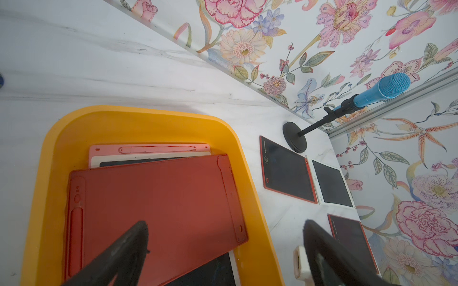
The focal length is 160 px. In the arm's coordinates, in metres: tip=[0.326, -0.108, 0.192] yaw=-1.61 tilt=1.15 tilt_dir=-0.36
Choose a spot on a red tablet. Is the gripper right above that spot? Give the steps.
Red tablet: at (158, 198)
Spot straight below the gripper: (158, 241)
Gap right in the picture ≈ -0.011 m
Gap up in the picture ≈ 0.047 m
Picture right, in the arm's axes = (cos(yaw), sin(yaw)) = (cos(-1.61), sin(-1.61)) = (-0.039, -0.999)
Picture up, in the arm's axes = (-sin(yaw), cos(yaw)) = (0.999, -0.039)
Move = gap right · picture right + gap up · picture up = -0.011 · (-0.039, -0.999) + 0.047 · (0.999, -0.039) = (0.047, 0.009) m
Target = tip + move = (0.326, -0.108) + (0.047, 0.009) = (0.373, -0.099) m
Distance to move = √(0.047² + 0.009²) = 0.048 m
Lined up (within 0.02 m)? 0.048 ≥ 0.02, so no
